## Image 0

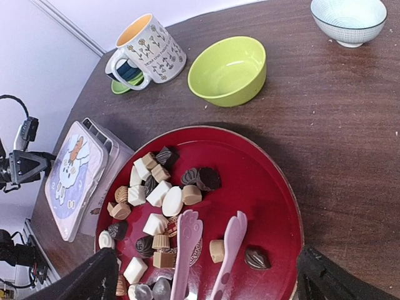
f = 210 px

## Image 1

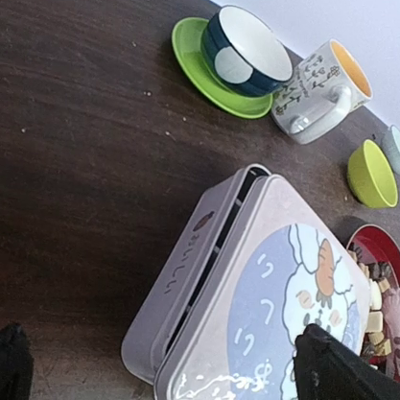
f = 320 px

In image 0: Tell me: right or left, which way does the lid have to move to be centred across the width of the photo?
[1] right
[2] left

1

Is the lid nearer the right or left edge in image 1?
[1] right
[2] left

1

